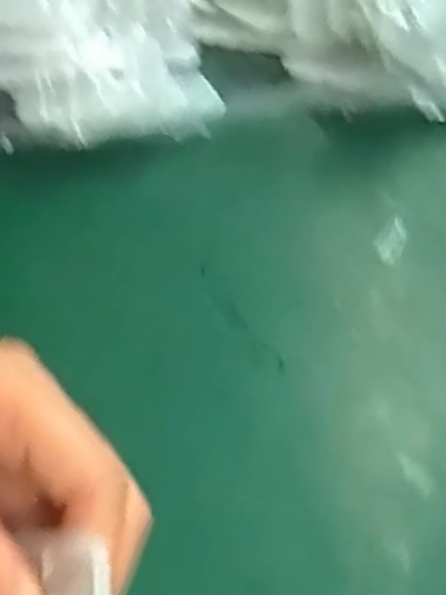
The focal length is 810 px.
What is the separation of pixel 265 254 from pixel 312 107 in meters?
0.082

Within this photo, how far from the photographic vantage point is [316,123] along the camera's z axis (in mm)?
375

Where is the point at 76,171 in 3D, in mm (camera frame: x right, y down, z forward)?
(-63, -54, 342)

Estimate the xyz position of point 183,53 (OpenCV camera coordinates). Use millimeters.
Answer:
(-18, -116, 375)

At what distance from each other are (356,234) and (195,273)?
0.069 meters

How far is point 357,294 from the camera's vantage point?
331mm

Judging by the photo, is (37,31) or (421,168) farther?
(421,168)

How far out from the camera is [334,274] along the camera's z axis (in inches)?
13.17

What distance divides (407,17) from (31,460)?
0.778 feet

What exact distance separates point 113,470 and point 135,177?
0.157 m

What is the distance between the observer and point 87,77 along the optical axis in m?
0.337

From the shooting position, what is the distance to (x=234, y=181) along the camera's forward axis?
35.1cm

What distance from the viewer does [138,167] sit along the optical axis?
0.344 m

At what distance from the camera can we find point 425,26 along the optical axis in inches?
13.03

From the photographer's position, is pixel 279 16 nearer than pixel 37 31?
No

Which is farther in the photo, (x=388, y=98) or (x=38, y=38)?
(x=388, y=98)

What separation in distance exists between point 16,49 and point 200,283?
128mm

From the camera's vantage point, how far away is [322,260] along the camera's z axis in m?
0.338

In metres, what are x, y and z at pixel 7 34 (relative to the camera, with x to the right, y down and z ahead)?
(-0.093, -0.113, 0.333)

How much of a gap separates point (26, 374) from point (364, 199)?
0.190 m

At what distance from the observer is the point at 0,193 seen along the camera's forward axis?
0.348m
